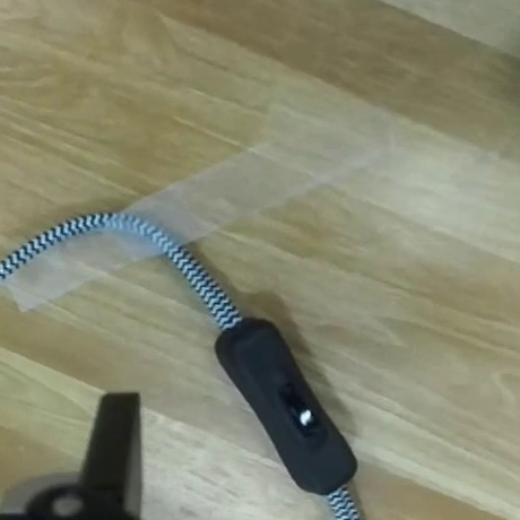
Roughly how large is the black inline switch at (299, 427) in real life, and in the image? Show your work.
True size ≈ 5.9 cm
Edge pixels: (237, 326), (337, 488)
Apparent size = √((337 - 237)² + (488 - 326)²) = 190 px
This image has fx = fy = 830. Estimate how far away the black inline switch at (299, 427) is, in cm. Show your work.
Depth = focal length · true size / apparent size = 830 · 5.9 / 190 = 25.8 cm
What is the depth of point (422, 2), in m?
0.23
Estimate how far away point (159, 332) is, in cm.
26.3
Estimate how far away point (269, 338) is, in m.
0.25
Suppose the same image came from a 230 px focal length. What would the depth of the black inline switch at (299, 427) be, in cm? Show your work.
Depth = focal length · true size / apparent size = 230 · 5.9 / 190 = 7.1 cm
